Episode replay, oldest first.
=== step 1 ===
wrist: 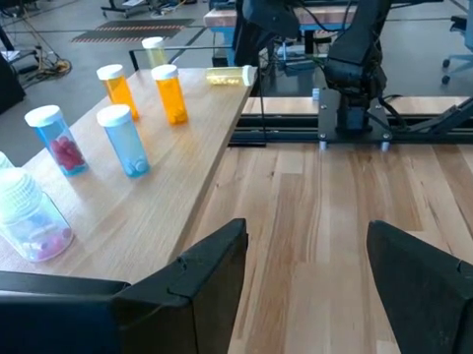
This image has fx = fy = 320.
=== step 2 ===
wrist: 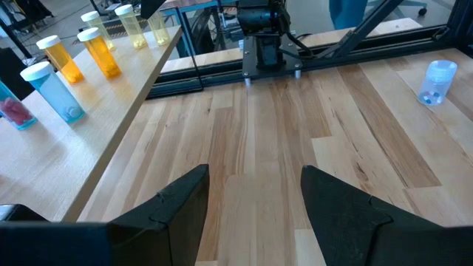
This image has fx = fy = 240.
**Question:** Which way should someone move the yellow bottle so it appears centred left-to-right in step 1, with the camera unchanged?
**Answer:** right

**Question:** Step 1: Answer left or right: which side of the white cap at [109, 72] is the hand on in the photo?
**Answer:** right

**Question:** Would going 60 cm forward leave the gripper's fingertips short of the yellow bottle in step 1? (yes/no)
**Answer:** no

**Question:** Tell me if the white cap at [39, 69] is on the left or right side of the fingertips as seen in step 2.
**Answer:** left

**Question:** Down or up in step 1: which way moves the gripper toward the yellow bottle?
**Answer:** up

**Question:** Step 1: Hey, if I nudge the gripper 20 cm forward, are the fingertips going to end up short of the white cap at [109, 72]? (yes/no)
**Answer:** yes

